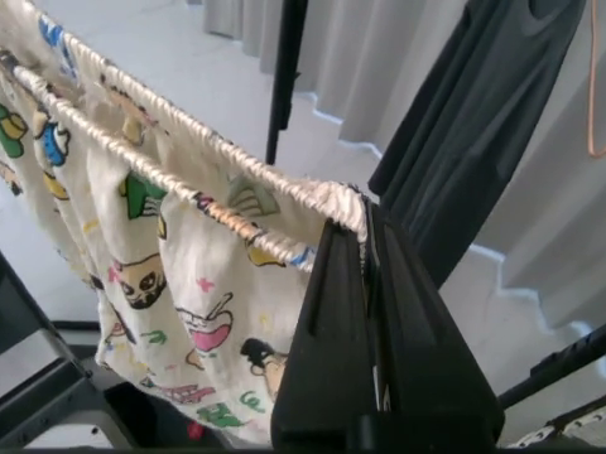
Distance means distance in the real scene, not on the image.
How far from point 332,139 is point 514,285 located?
0.864m

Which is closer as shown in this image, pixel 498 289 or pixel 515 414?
pixel 515 414

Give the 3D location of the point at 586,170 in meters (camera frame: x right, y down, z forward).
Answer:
(0.735, -0.146, 1.011)

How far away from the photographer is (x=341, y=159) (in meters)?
1.579

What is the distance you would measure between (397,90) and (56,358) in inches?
50.52

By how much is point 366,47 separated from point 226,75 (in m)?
0.688

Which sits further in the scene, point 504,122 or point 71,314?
point 71,314

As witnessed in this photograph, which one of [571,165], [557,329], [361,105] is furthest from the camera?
[361,105]

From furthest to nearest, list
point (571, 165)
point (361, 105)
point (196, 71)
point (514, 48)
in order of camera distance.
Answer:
point (196, 71)
point (361, 105)
point (571, 165)
point (514, 48)

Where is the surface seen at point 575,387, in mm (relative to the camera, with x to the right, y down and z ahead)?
(787, 466, 1127)

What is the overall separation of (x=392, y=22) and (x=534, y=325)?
42.07 inches

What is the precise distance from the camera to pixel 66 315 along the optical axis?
105.0cm

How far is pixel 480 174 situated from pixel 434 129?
0.838 feet

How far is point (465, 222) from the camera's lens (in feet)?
1.407

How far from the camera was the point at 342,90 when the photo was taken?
5.268ft

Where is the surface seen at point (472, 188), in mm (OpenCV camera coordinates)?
(173, -39, 406)

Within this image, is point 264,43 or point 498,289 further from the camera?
point 264,43

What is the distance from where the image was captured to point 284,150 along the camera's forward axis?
156.0 cm

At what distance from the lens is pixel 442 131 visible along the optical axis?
60.3 cm

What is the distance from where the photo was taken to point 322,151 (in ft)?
5.231

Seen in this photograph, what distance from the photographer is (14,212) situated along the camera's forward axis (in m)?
1.214

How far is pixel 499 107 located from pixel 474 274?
105.3 centimetres

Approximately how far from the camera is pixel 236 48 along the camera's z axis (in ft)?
6.371
